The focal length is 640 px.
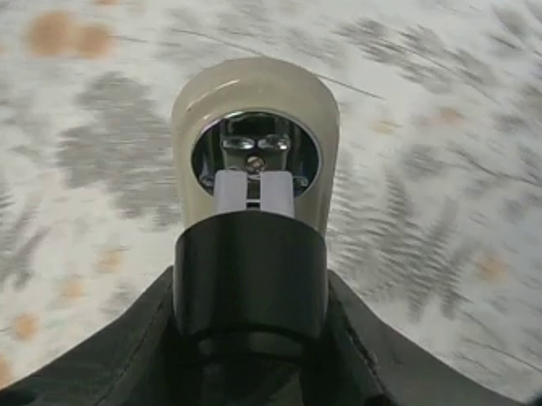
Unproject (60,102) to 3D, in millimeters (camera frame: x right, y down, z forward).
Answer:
(-155, -74, 464)

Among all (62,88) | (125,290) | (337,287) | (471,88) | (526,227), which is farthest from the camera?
(62,88)

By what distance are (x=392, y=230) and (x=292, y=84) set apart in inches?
10.52

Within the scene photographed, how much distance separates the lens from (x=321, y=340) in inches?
4.18

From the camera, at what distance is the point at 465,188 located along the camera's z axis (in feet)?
1.246

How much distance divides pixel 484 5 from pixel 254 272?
1.160 feet

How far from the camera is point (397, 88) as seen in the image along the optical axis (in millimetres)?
404

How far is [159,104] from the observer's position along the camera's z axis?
44.3 centimetres

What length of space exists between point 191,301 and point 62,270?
0.351 meters

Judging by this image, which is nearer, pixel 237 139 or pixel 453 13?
pixel 237 139

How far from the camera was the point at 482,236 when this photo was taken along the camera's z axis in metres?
0.372

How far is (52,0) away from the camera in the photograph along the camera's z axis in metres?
0.486

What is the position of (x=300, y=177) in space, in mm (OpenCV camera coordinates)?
(6, -6, 137)

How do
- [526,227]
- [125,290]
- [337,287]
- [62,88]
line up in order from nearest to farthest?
[337,287], [526,227], [125,290], [62,88]

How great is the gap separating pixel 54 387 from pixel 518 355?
327mm

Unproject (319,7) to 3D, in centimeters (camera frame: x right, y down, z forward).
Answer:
(3.3, -13.2, 42.9)

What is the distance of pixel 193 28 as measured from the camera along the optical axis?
0.450 metres

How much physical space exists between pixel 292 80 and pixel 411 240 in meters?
0.267

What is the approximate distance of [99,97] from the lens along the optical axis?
456 mm

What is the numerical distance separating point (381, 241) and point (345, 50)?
0.129 m

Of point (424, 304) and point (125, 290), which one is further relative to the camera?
point (125, 290)

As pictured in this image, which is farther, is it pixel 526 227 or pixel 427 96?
pixel 427 96

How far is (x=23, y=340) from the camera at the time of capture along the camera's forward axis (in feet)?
1.406
